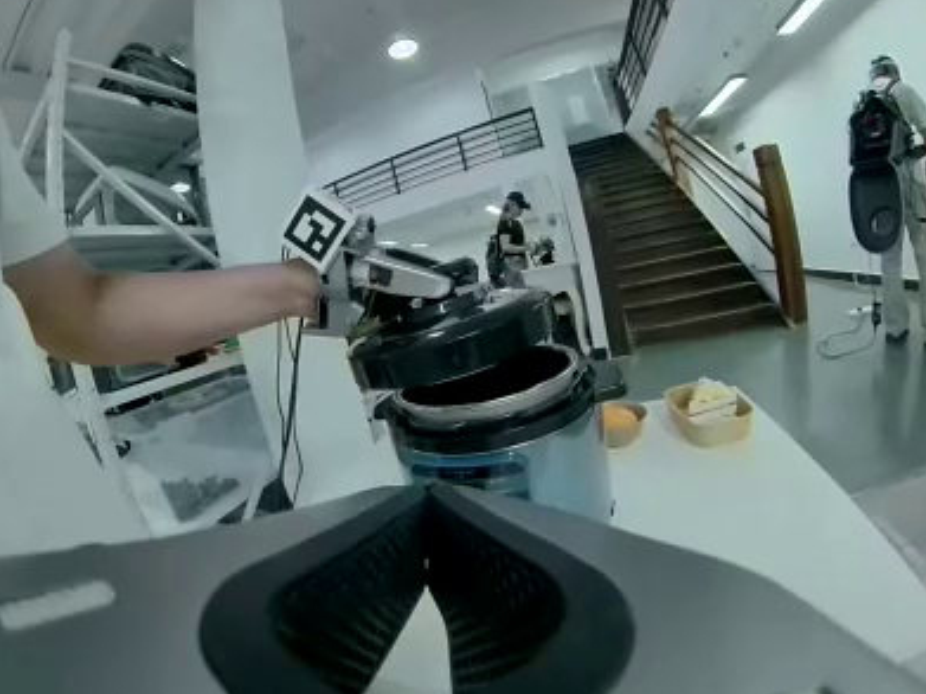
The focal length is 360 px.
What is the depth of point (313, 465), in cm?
101.4
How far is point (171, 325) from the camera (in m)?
0.346
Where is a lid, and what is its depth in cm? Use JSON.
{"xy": [463, 337], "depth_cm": 29.4}
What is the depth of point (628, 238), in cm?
335.6
